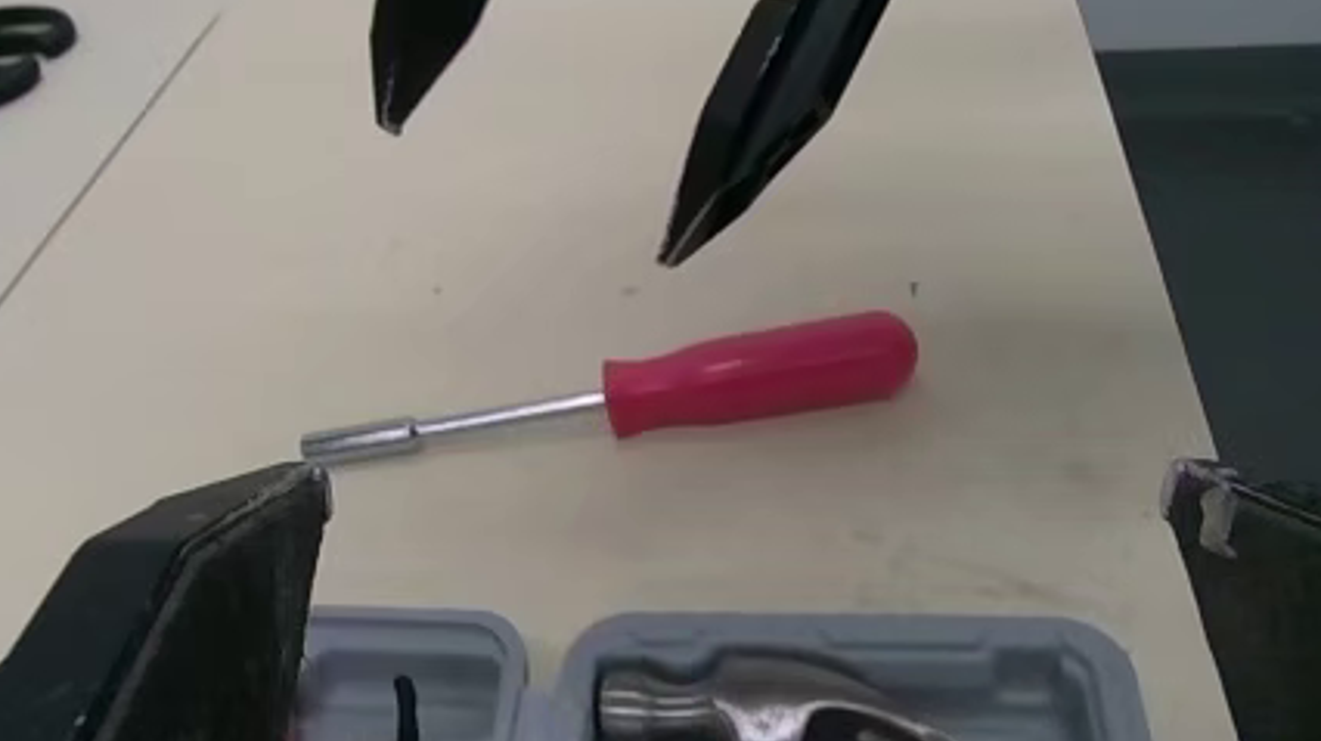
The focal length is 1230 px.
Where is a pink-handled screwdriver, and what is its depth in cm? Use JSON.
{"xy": [851, 358], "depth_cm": 33.3}
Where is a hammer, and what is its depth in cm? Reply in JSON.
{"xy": [755, 708], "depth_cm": 25.1}
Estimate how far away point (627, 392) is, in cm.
33.7
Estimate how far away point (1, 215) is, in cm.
47.9
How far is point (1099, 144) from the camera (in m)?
0.412
